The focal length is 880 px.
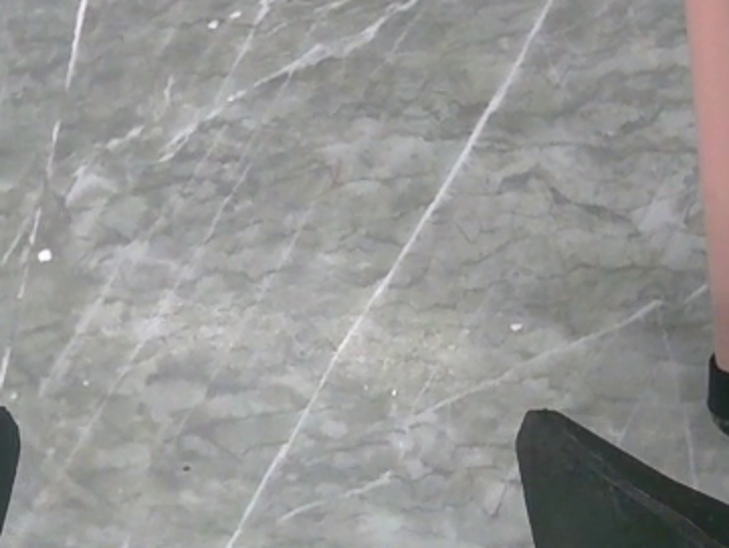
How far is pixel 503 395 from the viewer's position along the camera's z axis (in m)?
0.301

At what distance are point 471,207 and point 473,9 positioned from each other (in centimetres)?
7.6

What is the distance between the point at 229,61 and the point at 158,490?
175mm

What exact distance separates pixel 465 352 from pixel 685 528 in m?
0.215

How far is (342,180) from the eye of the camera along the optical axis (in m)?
0.335

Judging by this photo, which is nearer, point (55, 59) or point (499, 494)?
point (499, 494)

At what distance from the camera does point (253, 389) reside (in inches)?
12.92

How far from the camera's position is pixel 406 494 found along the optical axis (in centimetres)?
30.3

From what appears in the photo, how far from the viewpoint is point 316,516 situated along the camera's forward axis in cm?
31.1

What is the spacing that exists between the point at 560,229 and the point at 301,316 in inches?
3.85

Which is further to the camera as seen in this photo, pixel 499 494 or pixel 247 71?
pixel 247 71

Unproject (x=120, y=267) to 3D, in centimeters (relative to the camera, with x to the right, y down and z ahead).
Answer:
(-10.2, -0.2, 35.7)

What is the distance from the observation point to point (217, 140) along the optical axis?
1.167ft

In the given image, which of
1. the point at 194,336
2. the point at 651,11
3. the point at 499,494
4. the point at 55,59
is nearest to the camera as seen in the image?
the point at 499,494

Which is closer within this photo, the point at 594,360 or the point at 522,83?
the point at 594,360

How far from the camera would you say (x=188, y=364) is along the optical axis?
33.8 centimetres

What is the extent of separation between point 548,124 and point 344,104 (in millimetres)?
78

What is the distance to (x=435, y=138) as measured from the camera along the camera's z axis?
0.328 meters

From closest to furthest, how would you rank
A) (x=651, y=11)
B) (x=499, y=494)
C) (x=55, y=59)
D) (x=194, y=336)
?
(x=499, y=494), (x=651, y=11), (x=194, y=336), (x=55, y=59)

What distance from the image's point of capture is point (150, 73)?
373mm

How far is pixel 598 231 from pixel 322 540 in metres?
0.144

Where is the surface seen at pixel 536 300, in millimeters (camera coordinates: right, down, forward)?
(58, 9, 305)

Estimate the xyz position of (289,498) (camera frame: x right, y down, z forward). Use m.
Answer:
(-0.028, 0.082, 0.315)
